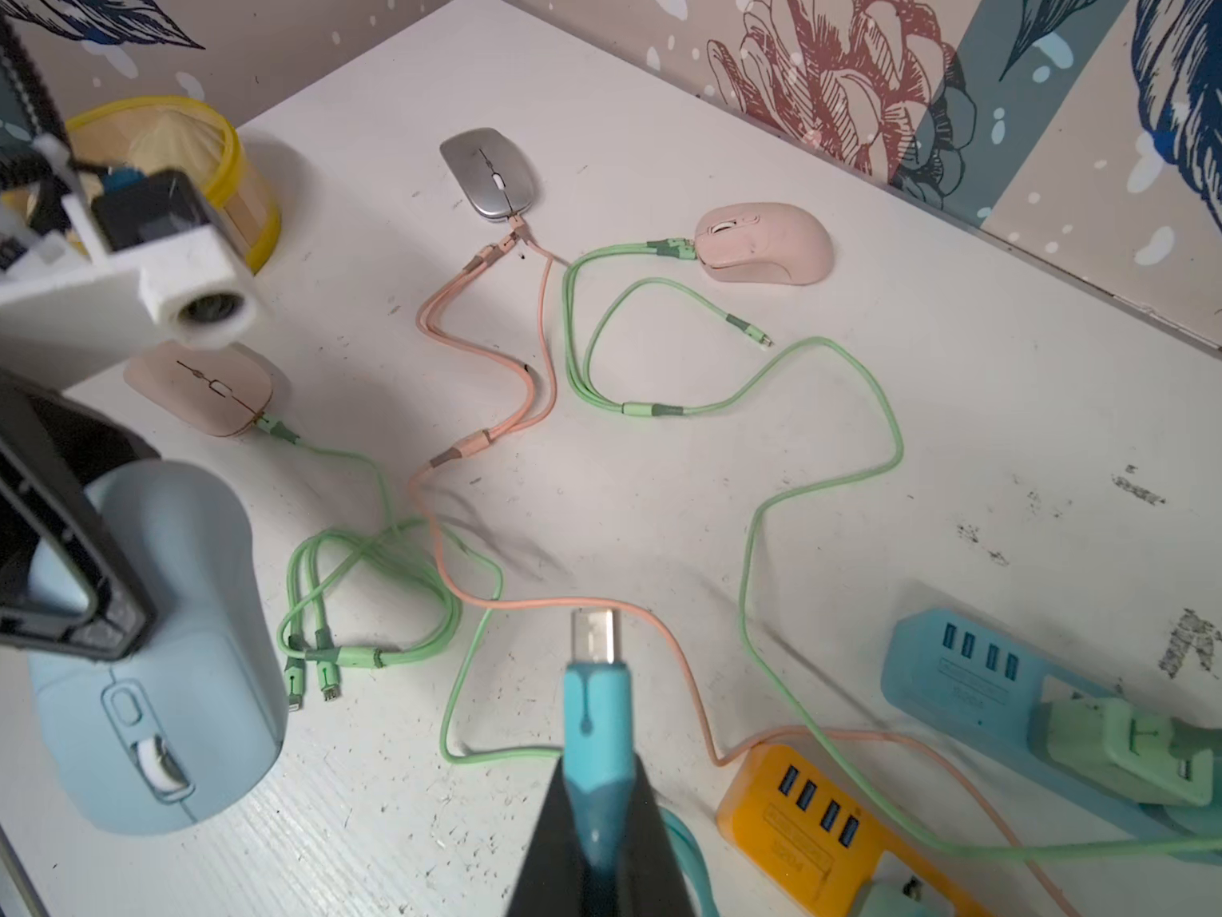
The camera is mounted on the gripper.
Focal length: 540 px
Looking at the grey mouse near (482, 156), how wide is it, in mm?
59 millimetres

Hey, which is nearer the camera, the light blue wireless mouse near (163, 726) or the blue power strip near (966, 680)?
the light blue wireless mouse

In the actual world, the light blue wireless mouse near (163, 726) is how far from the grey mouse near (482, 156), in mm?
440 millimetres

